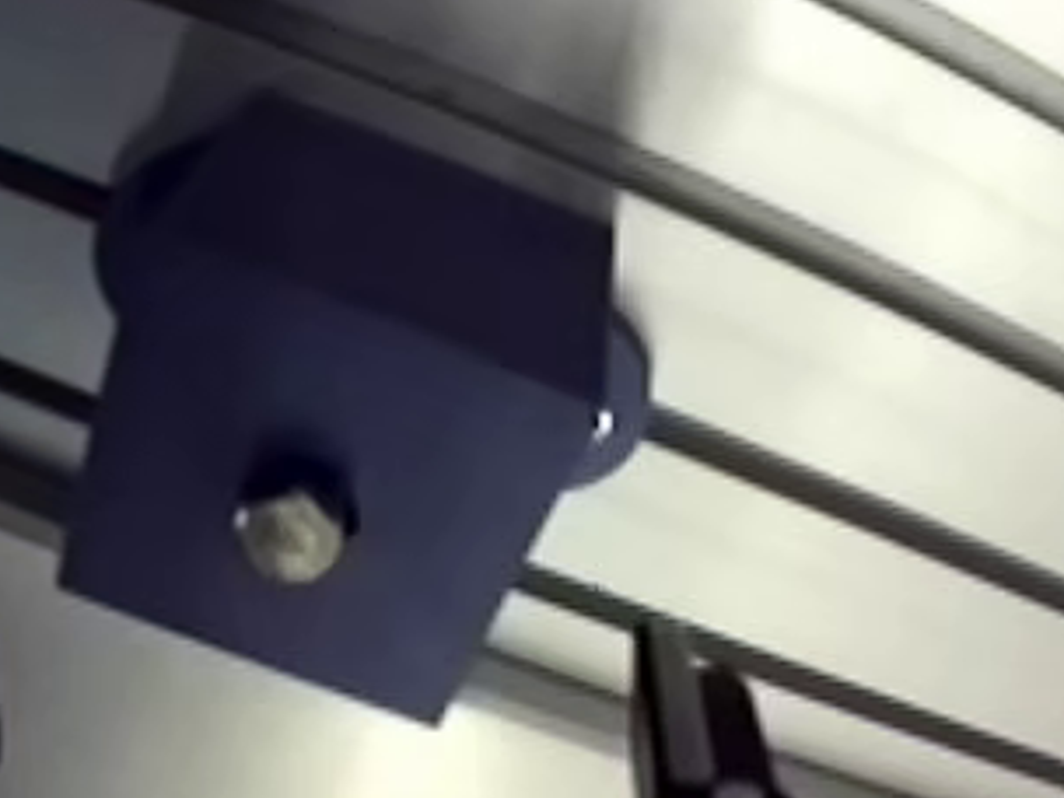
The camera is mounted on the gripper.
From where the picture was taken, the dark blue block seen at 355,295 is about 19.7 centimeters away.
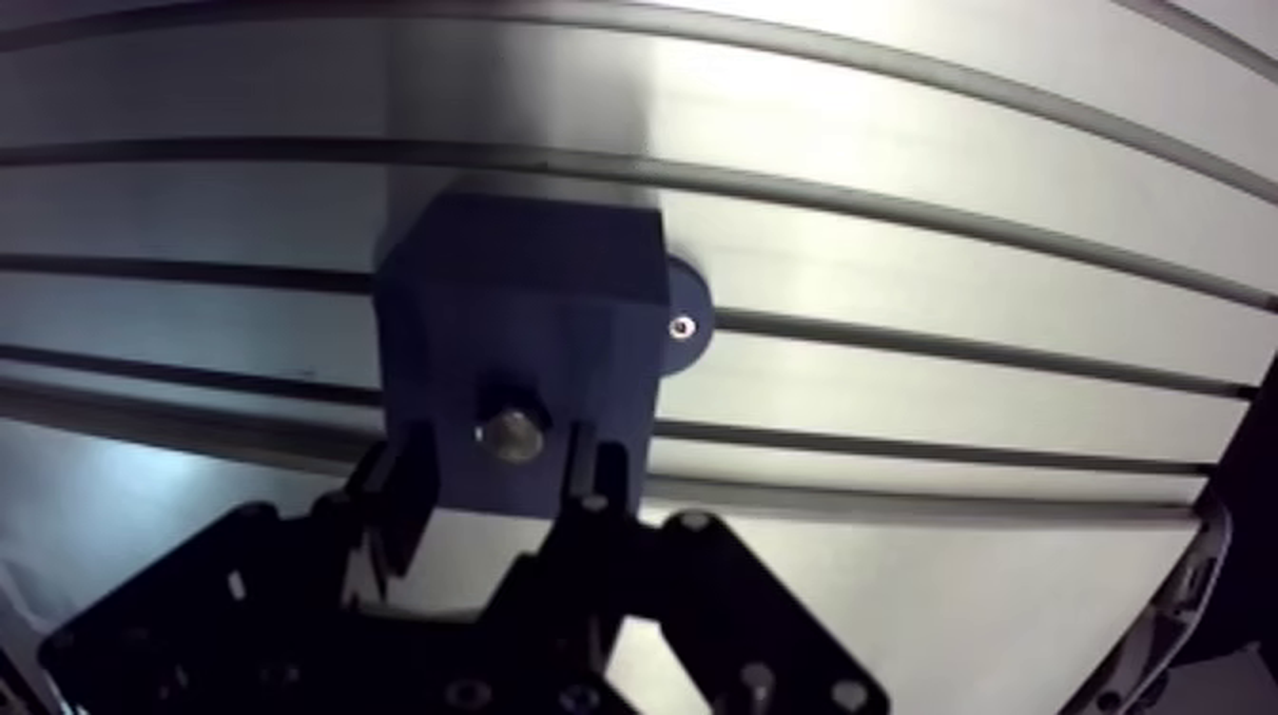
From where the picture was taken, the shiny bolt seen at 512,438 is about 17.4 centimeters away.
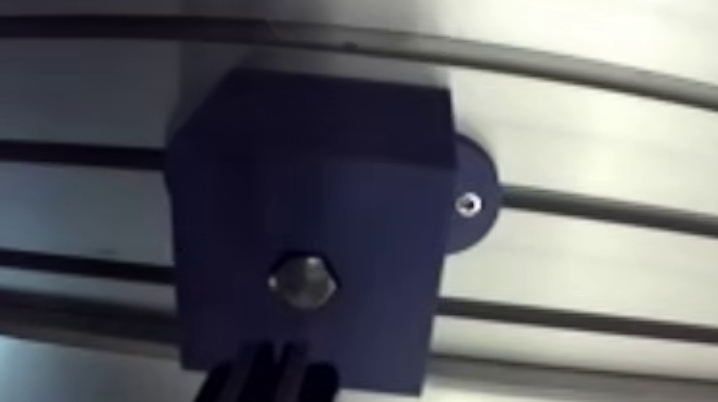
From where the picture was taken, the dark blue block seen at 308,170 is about 18.2 centimeters away.
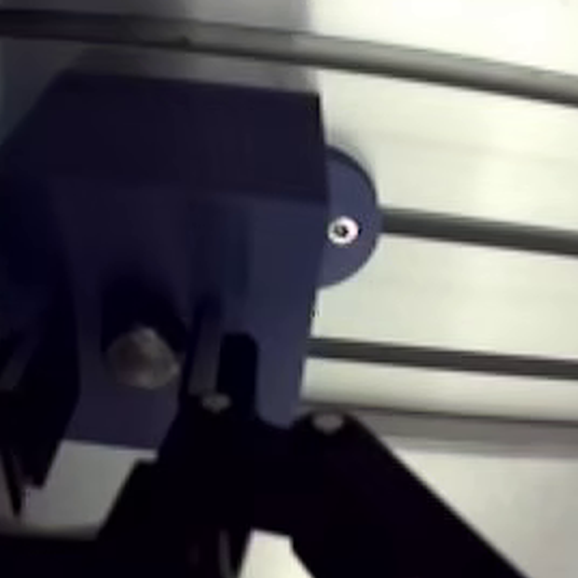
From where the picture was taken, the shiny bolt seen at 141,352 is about 17.8 centimeters away.
